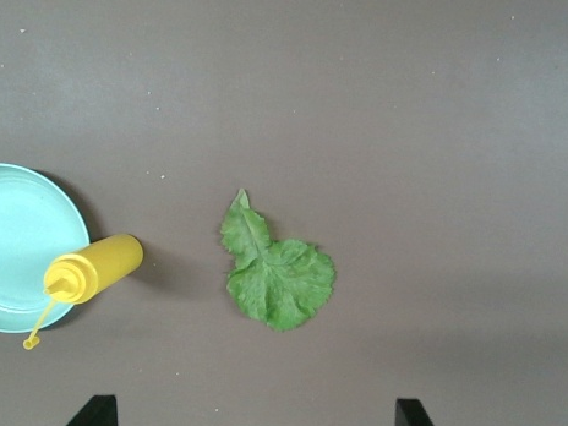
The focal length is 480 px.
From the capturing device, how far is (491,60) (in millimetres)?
524

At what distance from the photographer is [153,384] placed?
582 millimetres

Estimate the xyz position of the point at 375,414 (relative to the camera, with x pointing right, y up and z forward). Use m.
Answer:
(0.113, -0.250, 0.573)

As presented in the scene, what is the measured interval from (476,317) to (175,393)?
380mm

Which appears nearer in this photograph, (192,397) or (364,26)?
(364,26)

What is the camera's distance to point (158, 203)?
55.8 centimetres

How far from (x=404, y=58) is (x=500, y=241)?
0.237 m

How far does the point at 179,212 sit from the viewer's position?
55.8cm

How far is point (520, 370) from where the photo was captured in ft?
1.834

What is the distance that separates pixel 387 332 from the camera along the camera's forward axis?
562mm

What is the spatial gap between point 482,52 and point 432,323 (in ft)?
1.031

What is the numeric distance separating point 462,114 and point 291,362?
35.2 cm

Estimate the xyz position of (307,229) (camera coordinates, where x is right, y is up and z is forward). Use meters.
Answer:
(0.028, -0.020, 0.554)

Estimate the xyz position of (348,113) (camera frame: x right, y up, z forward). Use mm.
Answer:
(72, 112, 537)

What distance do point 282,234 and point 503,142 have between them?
0.272 metres

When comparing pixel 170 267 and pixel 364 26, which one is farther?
pixel 170 267

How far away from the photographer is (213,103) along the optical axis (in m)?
0.543

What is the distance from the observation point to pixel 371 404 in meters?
0.572

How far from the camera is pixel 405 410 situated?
0.134 metres

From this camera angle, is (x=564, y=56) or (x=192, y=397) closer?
(x=564, y=56)

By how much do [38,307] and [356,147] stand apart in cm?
42.4
